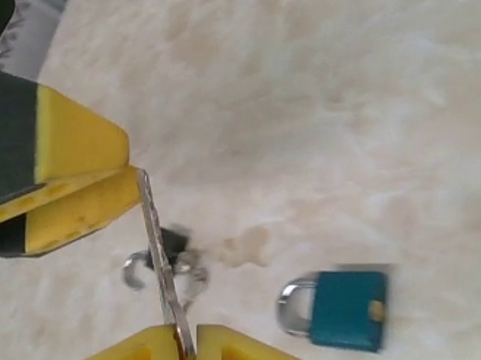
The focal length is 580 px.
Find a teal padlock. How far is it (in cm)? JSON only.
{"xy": [348, 306], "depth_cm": 27.5}
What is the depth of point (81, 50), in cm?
76.4
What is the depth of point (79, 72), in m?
0.734
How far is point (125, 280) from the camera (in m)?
0.445
